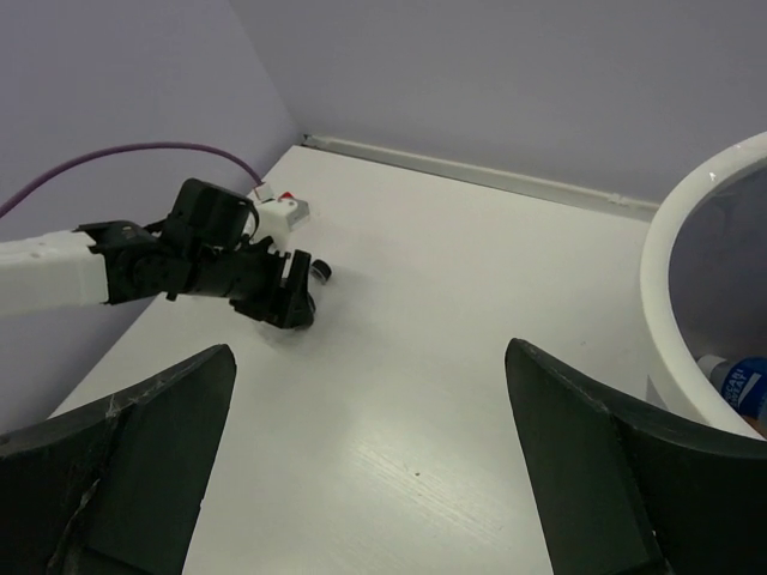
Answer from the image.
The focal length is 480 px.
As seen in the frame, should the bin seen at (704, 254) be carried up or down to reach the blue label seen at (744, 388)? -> down
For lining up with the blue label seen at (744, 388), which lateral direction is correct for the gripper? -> right
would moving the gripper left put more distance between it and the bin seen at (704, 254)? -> Yes
